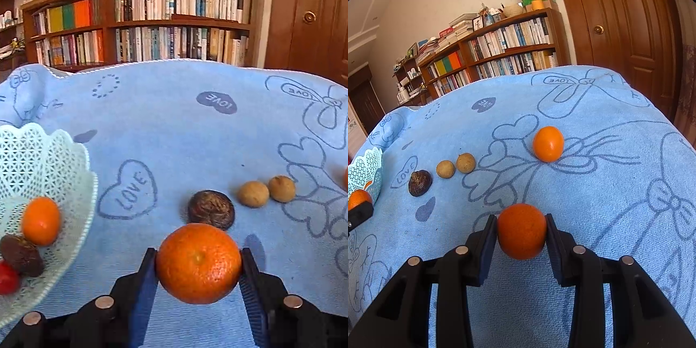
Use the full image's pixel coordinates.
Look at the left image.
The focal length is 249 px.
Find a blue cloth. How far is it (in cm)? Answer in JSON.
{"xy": [179, 139], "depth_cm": 30.0}
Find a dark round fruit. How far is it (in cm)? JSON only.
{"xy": [210, 209], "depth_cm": 19.9}
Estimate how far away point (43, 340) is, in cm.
5.5
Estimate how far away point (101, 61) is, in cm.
130.2
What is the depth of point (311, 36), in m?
1.007
